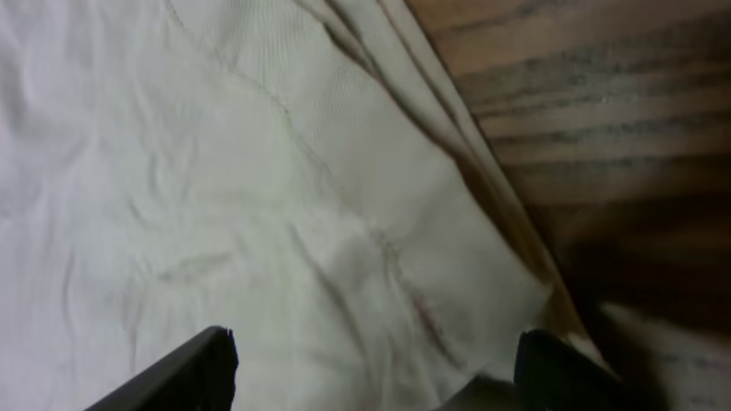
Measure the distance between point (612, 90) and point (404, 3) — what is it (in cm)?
5.3

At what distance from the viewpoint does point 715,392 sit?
3.79 inches

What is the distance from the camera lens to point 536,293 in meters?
0.100

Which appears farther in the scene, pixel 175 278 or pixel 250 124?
pixel 175 278

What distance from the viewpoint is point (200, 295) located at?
0.166 m

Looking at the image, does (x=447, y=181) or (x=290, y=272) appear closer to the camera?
(x=447, y=181)

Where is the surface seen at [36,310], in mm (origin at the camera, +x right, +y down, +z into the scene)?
(-166, 53, 230)

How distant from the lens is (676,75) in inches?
3.35

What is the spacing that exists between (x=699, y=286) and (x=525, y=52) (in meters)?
0.062

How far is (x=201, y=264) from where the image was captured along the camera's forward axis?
16.3 centimetres

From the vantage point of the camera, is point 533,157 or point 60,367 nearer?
point 533,157

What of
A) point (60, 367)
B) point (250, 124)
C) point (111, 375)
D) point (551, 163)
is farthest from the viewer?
point (60, 367)

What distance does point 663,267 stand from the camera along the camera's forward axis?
0.312 feet

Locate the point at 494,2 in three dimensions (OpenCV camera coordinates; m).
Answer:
(0.030, -0.046, 0.100)

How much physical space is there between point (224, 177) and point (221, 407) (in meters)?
0.076

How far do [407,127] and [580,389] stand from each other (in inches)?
2.61

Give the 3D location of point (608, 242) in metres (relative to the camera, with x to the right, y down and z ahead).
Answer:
(0.055, 0.008, 0.100)

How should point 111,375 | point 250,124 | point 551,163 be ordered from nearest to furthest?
point 551,163
point 250,124
point 111,375

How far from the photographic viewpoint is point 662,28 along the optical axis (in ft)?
0.276

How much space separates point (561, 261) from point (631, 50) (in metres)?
0.049

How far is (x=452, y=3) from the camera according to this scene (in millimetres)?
105

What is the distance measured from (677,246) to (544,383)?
4.2cm

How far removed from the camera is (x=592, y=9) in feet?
0.294
